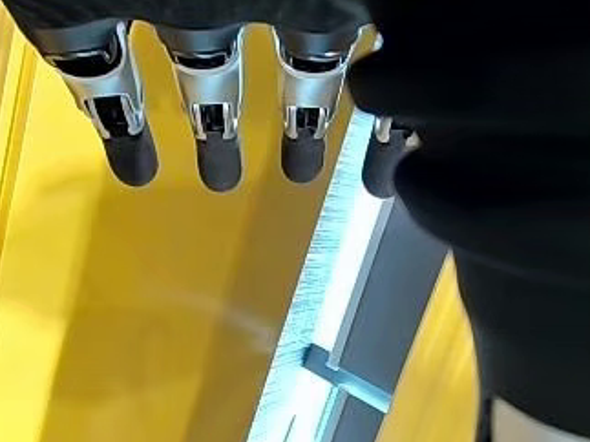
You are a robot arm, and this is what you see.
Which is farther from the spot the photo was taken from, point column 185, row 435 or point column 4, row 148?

point column 185, row 435

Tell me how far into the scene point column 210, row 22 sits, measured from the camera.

approximately 88mm

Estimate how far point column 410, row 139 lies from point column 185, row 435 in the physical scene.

approximately 576mm

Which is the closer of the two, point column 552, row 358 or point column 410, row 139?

point column 552, row 358

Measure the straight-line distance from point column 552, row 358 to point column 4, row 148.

approximately 394mm

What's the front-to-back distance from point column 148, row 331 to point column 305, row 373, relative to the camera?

approximately 595mm

